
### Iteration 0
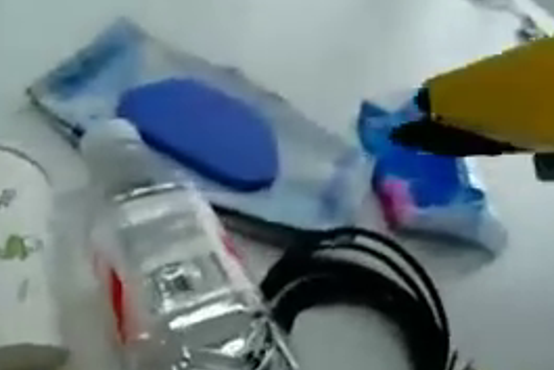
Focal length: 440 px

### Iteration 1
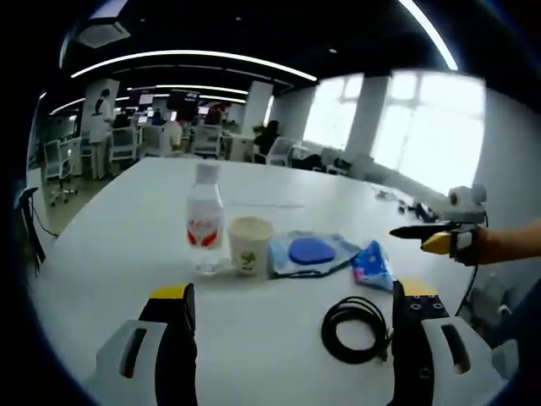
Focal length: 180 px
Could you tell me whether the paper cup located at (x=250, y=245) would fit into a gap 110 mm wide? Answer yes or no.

Yes.


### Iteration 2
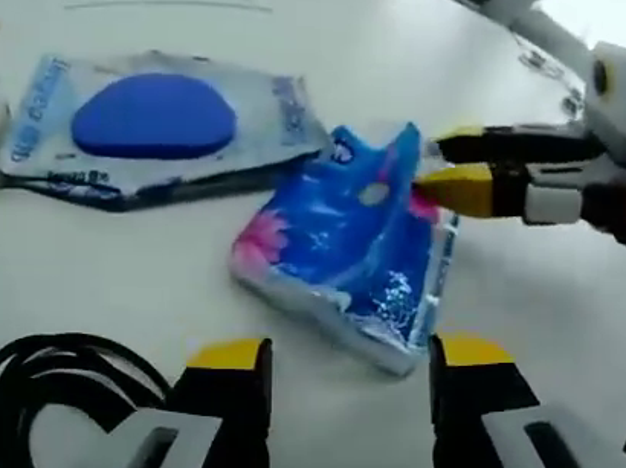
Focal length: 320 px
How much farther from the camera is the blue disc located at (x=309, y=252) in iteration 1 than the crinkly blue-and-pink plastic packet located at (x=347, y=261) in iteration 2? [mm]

219 mm.

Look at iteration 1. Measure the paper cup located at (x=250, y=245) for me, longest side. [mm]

101 mm.

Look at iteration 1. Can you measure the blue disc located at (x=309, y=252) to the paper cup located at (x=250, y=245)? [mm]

156 mm.

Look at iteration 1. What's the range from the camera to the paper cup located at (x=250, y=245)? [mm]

253 mm.

